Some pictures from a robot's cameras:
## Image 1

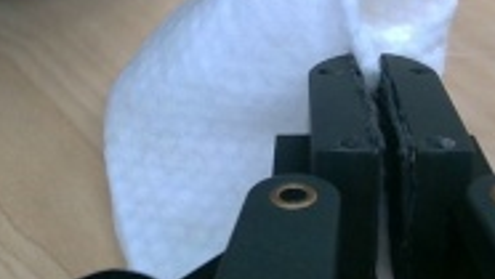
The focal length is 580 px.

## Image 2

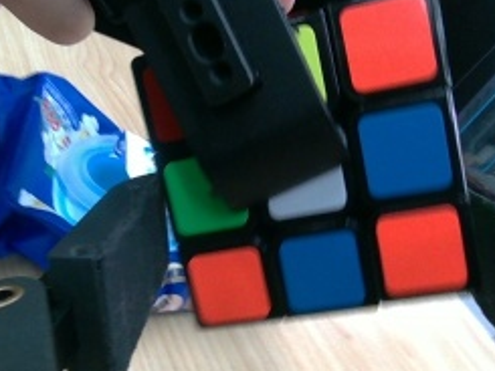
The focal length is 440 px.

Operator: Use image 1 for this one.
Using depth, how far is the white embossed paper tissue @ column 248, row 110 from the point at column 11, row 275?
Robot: 0.061 m
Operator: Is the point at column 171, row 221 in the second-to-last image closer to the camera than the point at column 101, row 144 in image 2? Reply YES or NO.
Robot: YES
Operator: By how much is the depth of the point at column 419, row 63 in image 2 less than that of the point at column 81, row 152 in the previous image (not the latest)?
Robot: 0.072 m
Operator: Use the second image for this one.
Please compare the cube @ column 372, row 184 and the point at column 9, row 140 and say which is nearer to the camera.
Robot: the cube @ column 372, row 184
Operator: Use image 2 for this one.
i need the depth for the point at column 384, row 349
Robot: 0.325 m
